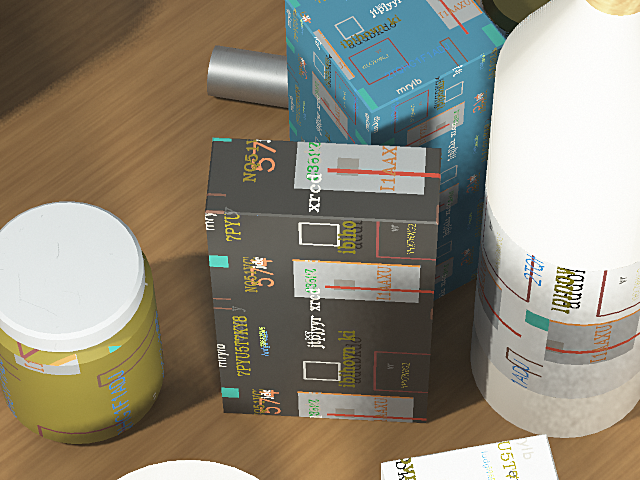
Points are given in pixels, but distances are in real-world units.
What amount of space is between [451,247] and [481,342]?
0.054 meters

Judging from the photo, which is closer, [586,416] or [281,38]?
[586,416]

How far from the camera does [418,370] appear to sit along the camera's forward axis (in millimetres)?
1101

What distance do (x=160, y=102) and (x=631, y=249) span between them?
1.105 feet

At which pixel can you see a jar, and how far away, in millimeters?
[77, 323], 1058 millimeters

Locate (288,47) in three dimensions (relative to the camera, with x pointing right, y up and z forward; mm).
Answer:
(-14, 87, 1069)

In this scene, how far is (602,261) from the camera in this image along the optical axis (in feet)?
3.291

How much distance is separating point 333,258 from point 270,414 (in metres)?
0.151

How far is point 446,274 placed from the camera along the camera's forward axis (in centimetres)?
116.6

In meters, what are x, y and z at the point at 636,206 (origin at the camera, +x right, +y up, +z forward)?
(0.129, 0.014, 0.970)

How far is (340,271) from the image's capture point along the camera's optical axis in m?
1.030

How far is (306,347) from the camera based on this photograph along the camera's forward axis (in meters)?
1.089

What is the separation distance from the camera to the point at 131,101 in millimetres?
1248

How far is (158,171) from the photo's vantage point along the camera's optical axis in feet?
4.017

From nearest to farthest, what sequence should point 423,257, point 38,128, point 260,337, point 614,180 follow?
point 614,180
point 423,257
point 260,337
point 38,128

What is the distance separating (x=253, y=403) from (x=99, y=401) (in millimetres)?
79

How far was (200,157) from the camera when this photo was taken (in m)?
1.229

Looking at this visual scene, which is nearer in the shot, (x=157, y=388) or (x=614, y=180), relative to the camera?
(x=614, y=180)
